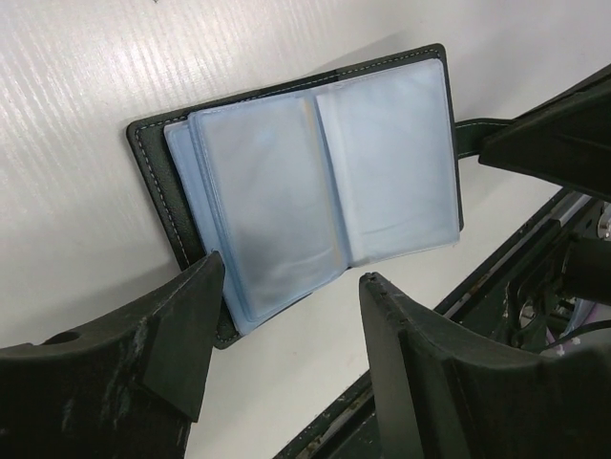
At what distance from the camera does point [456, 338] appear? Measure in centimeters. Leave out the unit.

8.0

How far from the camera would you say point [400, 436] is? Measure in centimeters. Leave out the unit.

9.3

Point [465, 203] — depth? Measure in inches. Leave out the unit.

10.9

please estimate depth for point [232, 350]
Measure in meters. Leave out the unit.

0.180

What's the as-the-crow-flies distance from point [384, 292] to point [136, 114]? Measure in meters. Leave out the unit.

0.110

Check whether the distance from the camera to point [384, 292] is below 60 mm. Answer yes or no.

no

